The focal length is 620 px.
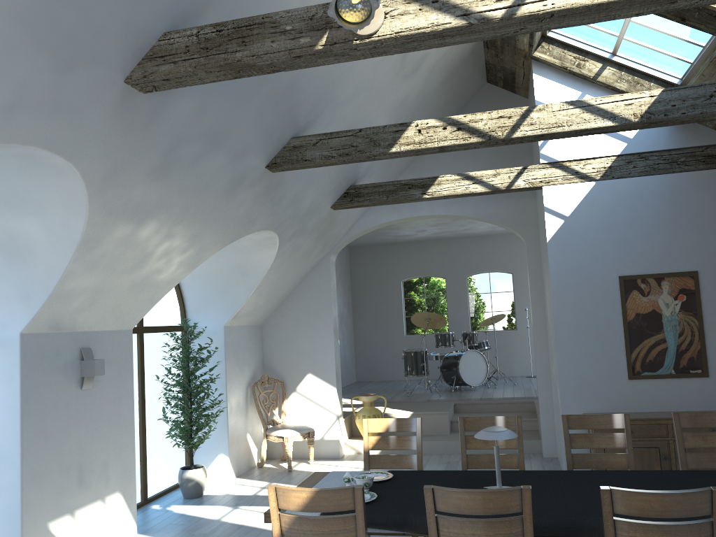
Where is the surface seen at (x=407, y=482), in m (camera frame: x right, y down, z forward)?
(0.31, 1.34, 3.88)

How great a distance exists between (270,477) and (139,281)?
336cm

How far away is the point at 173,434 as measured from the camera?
6690mm

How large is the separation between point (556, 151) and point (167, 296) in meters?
4.65

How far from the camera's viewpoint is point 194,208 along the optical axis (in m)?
4.85

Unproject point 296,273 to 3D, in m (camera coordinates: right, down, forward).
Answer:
(-0.80, 0.06, 7.99)

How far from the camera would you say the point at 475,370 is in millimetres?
10667

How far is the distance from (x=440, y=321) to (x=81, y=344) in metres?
6.83

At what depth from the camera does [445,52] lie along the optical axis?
630 cm

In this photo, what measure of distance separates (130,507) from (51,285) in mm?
2267

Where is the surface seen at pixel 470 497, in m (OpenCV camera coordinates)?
(0.49, 0.99, 2.69)

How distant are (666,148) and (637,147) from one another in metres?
0.27

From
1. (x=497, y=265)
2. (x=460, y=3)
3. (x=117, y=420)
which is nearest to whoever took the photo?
(x=460, y=3)

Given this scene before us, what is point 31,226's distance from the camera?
404 cm

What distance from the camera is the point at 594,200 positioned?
254 inches

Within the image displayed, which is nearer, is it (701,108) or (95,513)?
(701,108)

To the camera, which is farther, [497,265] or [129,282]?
[497,265]

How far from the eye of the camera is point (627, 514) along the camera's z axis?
2569mm

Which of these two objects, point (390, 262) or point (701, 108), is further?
point (390, 262)

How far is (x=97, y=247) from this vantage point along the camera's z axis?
13.9ft

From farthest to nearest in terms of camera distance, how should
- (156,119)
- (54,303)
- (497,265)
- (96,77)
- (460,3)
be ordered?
(497,265), (54,303), (156,119), (96,77), (460,3)

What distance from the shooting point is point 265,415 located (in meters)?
8.42

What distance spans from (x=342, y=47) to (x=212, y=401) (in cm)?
491
